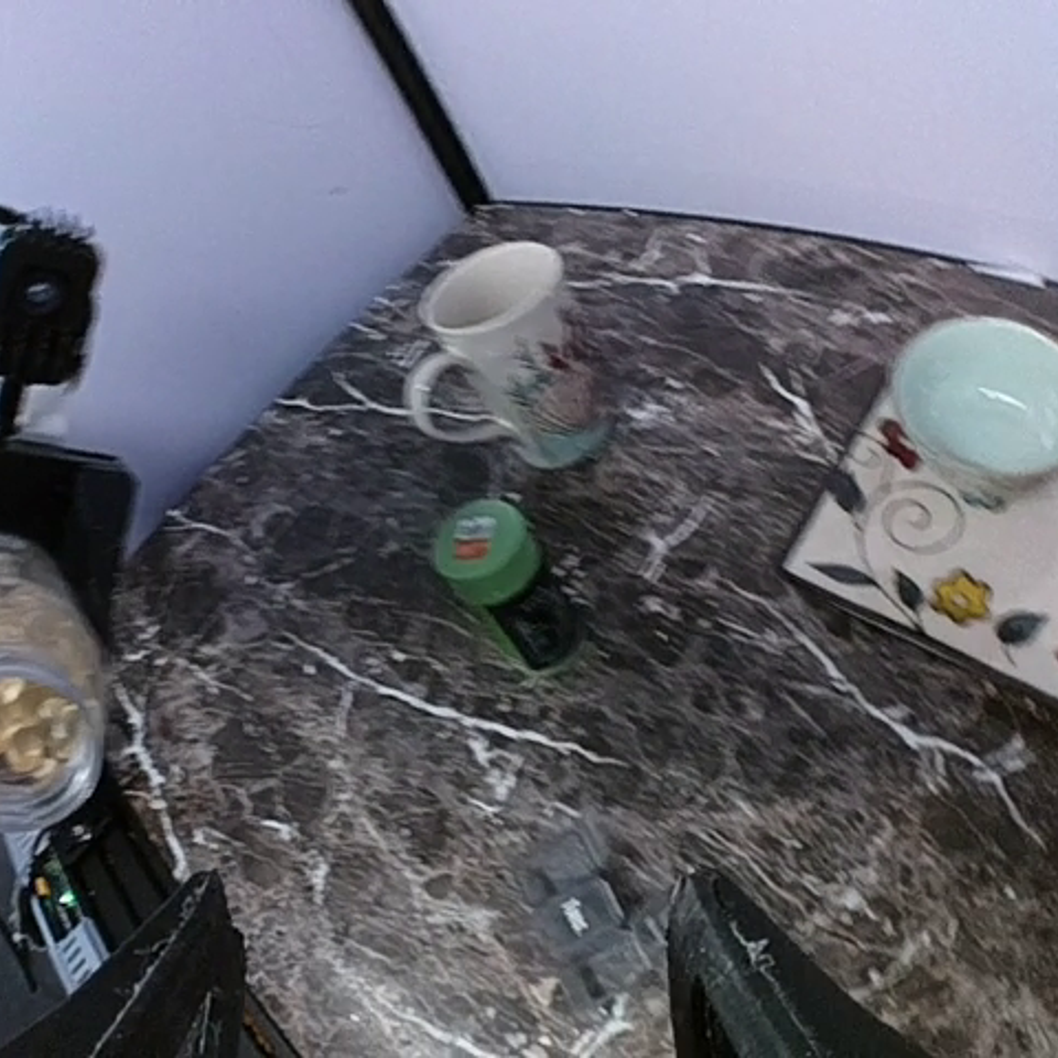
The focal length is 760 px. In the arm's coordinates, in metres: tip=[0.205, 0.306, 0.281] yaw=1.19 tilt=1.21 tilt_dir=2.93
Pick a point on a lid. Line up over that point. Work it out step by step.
Lid: pixel (486, 549)
Spot straight below the gripper: (703, 1015)
Offset right in the image ≈ -0.058 m
Offset up in the image ≈ 0.215 m
Image right, in the arm's axes = (cos(yaw), sin(yaw)) = (cos(1.19), sin(1.19)) = (0.372, 0.928)
Image up, in the arm's axes = (-sin(yaw), cos(yaw)) = (-0.928, 0.372)
Move = offset right × image right + offset up × image up = -0.058 × (0.372, 0.928) + 0.215 × (-0.928, 0.372) = (-0.221, 0.026) m
New position = tip + move = (0.205, 0.306) + (-0.221, 0.026) = (-0.016, 0.332) m
Distance to move = √((-0.221)² + 0.026²) = 0.223 m
Lined up before the move (within 0.02 m)? 0.223 ≥ 0.02, so no
